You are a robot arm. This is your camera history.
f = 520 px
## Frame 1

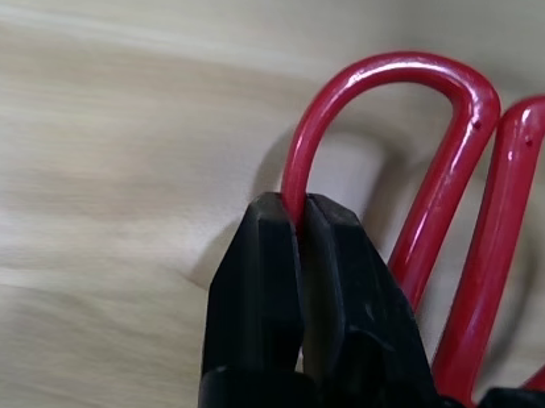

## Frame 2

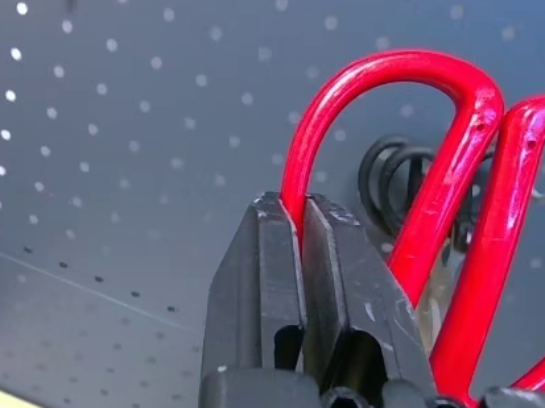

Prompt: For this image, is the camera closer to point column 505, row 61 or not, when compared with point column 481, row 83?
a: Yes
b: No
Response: b: No

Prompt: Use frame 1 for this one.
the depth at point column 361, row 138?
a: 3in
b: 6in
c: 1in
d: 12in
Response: b: 6in

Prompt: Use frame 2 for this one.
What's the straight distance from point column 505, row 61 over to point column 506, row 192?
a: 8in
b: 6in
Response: b: 6in

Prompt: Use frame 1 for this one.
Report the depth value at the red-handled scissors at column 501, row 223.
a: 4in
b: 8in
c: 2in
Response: a: 4in

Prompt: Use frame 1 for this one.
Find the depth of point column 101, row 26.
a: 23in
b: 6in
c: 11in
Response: b: 6in

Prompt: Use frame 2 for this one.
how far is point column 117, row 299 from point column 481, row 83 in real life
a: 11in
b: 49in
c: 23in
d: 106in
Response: a: 11in

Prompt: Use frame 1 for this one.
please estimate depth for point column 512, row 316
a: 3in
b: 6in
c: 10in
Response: b: 6in

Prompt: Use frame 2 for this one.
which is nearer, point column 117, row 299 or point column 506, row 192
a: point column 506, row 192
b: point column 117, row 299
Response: a: point column 506, row 192

